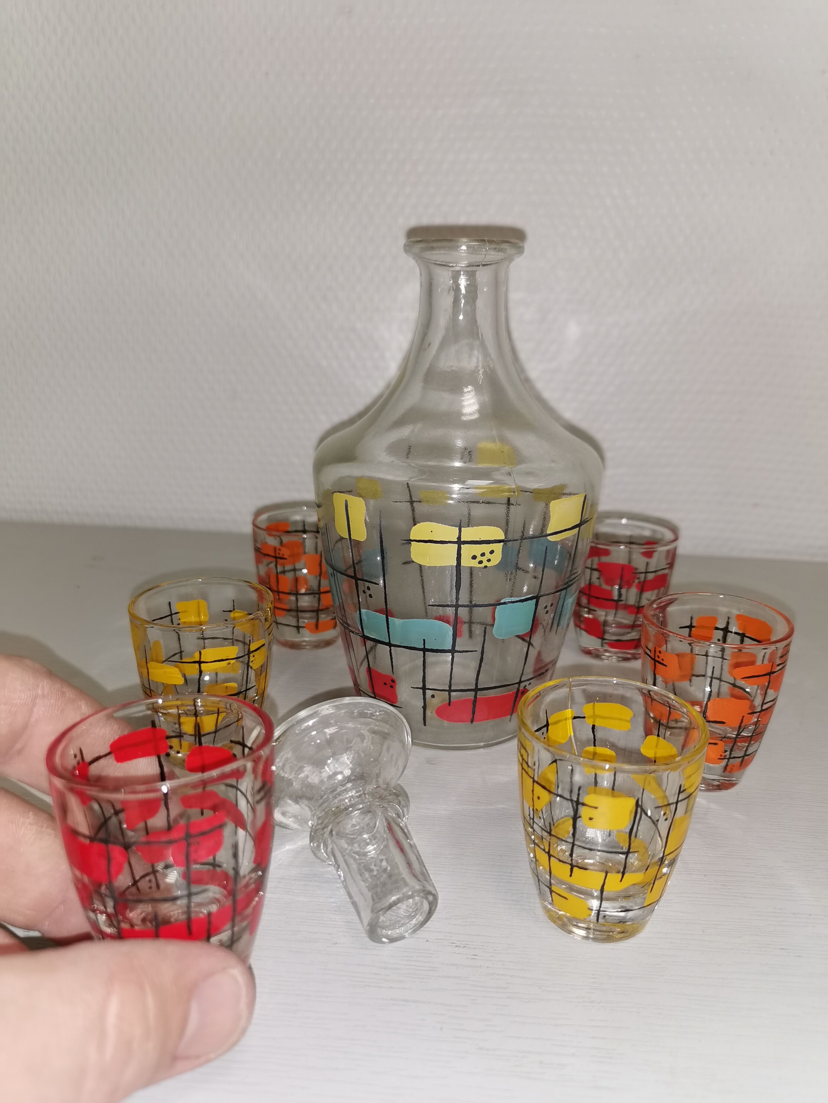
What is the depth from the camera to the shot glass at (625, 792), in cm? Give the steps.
Edge pixels: (613, 678), (613, 941)
Real span parallel to the image plane: about 6.4 cm
Span in pixels = 941 - 678 = 263 px
Focal length: about 860 px
Depth = focal length * real span / span in pixels = 860 * 6.4 / 263 = 20.9 cm
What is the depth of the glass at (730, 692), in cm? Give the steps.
Edge pixels: (716, 592), (716, 790)
Real span parallel to the image plane: about 6.2 cm
Span in pixels = 790 - 592 = 198 px
Depth = focal length * real span / span in pixels = 860 * 6.2 / 198 = 26.9 cm
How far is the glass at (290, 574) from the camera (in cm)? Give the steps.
Edge pixels: (279, 503), (305, 648)
Real span parallel to the image plane: about 6.4 cm
Span in pixels = sqrt((305 - 279)^2 + (648 - 503)^2) = 147 px
Depth = focal length * real span / span in pixels = 860 * 6.4 / 147 = 37.4 cm
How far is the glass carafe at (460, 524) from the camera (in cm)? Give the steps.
Edge pixels: (457, 236), (457, 749)
Real span parallel to the image plane: about 17.5 cm
Span in pixels = 749 - 236 = 513 px
Depth = focal length * real span / span in pixels = 860 * 17.5 / 513 = 29.3 cm
